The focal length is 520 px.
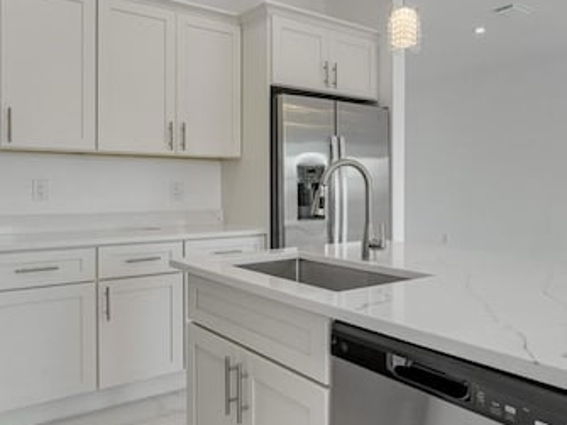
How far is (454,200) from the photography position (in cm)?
707

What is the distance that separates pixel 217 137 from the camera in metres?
3.54

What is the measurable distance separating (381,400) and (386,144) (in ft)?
8.86

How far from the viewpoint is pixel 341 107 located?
3.43 m

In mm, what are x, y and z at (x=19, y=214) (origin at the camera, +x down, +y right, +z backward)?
(5, -1455, -3187)

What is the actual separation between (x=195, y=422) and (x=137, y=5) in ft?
7.96

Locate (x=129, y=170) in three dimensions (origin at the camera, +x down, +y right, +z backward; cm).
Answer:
(-28, -96, -353)

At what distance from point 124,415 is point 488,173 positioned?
5309 mm

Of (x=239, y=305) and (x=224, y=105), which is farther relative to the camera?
(x=224, y=105)

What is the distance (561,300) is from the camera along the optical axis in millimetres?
1117

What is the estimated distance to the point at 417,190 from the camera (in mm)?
7696

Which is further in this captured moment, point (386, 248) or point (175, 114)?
point (175, 114)

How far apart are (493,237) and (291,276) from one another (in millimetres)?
5260

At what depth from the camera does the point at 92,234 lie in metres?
3.07

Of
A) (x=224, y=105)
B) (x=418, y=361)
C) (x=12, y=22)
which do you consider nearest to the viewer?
(x=418, y=361)

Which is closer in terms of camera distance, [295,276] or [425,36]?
[295,276]

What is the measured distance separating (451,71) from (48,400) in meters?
6.03

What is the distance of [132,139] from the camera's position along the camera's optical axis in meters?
3.24

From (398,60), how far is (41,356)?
9.51 ft

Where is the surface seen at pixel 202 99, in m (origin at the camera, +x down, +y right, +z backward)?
(-0.74, -0.50, -3.47)

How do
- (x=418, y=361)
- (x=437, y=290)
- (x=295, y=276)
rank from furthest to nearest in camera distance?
1. (x=295, y=276)
2. (x=437, y=290)
3. (x=418, y=361)

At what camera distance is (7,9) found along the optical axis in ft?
9.42

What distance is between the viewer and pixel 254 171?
348 cm
